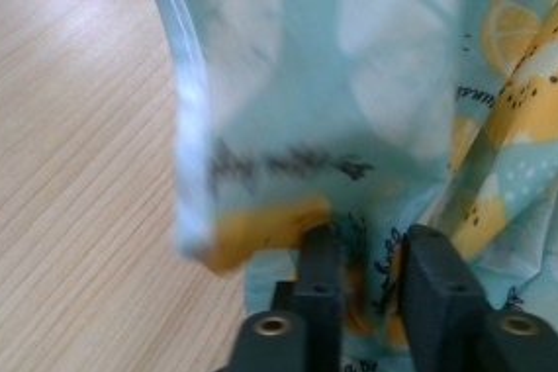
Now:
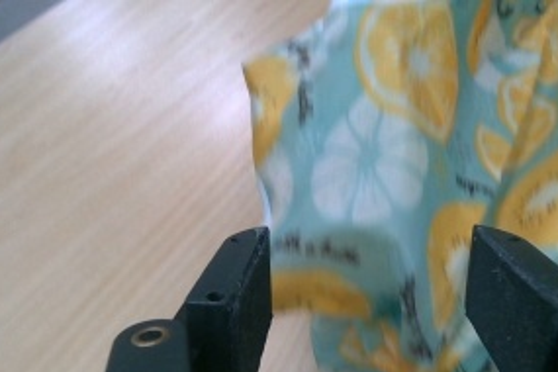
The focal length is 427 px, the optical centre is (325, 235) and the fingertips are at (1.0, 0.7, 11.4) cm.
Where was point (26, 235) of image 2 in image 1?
out of view
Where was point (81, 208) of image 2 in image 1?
out of view
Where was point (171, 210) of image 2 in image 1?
[82, 119]
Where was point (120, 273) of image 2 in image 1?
[12, 202]
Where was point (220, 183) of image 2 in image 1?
[138, 91]
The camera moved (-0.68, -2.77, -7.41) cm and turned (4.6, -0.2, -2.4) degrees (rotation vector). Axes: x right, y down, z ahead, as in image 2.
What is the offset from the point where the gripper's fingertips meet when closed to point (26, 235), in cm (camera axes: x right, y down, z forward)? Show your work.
In image 1: out of view, so can't triangulate
Depth ~ 28.2 cm
Right of the camera ~ -20.0 cm
Down from the camera ~ 0.0 cm
From the fingertips = (right, down, depth) - fingertips = (-20.0, 0.0, 28.2) - (1.0, 0.7, 11.4) = (-21.0, -0.7, 16.8) cm
Between the fingers? no
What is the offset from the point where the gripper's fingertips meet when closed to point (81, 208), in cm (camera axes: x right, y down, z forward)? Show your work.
In image 1: out of view, so can't triangulate
Depth ~ 28.8 cm
Right of the camera = (x - centre x) * depth / focal length = (81 - 325) * 28.8 / 427 = -16.5 cm
Down from the camera = (y - centre y) * depth / focal length = (208 - 235) * 28.8 / 427 = -1.8 cm
From the fingertips = (right, down, depth) - fingertips = (-16.5, -1.8, 28.8) - (1.0, 0.7, 11.4) = (-17.5, -2.5, 17.4) cm
Between the fingers? no
